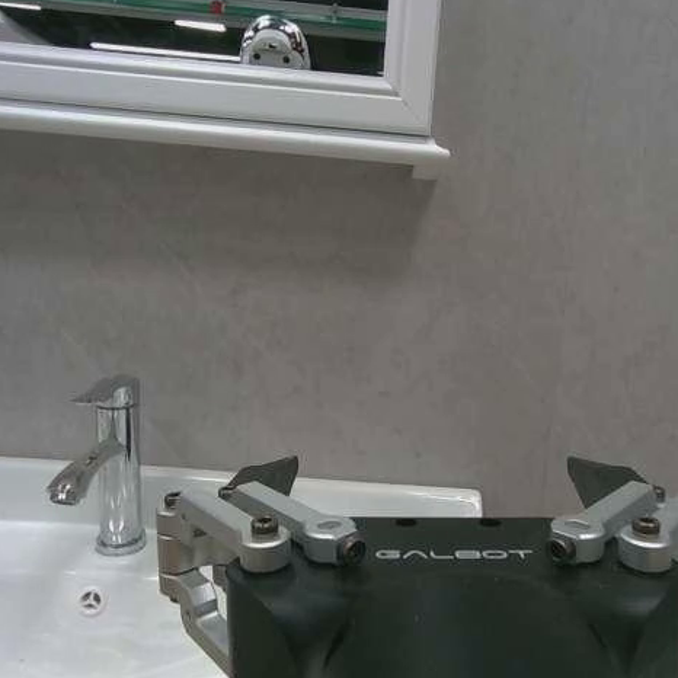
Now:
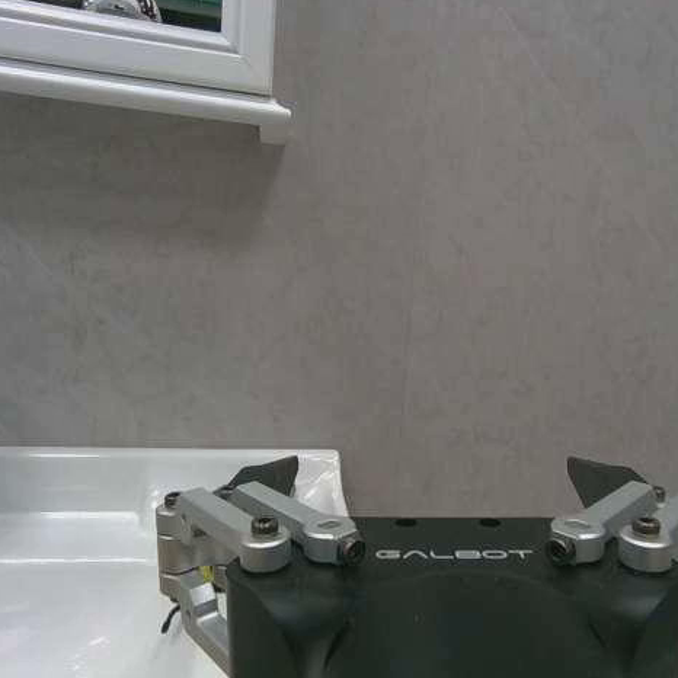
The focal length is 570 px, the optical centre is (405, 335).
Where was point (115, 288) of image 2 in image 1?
[271, 323]
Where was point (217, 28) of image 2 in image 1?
[379, 68]
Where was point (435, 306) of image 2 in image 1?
[586, 344]
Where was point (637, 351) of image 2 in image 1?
out of view
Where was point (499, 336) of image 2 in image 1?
[656, 378]
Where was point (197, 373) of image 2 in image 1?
[343, 406]
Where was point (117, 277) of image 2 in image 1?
[273, 312]
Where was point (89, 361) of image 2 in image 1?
[246, 391]
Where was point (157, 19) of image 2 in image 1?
[322, 67]
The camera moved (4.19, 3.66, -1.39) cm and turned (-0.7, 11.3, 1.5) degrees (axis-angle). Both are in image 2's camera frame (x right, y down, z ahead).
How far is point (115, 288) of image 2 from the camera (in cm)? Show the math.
Same point in image 1: (271, 323)
Lens distortion: small
Corrected for the turn = (271, 323) rotated by (0.7, -11.3, -1.5) degrees = (144, 320)
Disparity in y = 320 − 288 = 32 px
Pixels from centre = 320 − 335 = -15 px
Depth = (focal length × move down − pixels from centre × move ahead) ÷ disparity = (570 × 3.66 − (-15) × (-1.39)) ÷ 32 = (2086.2 − 20.85) ÷ 32 = 2065.35 ÷ 32 = 64.5 cm
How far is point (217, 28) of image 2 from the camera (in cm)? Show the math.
Same point in image 1: (379, 68)
Lens distortion: small
Corrected for the turn = (379, 68) rotated by (0.7, -11.3, -1.5) degrees = (256, 53)
Disparity in x = 256 − 217 = 39 px
Pixels from centre = 256 − 405 = -149 px
Depth = (focal length × move right − pixels from centre × move ahead) ÷ disparity = (570 × 4.19 − (-149) × (-1.39)) ÷ 39 = (2388.3 − 207.11) ÷ 39 = 2181.19 ÷ 39 = 55.9 cm
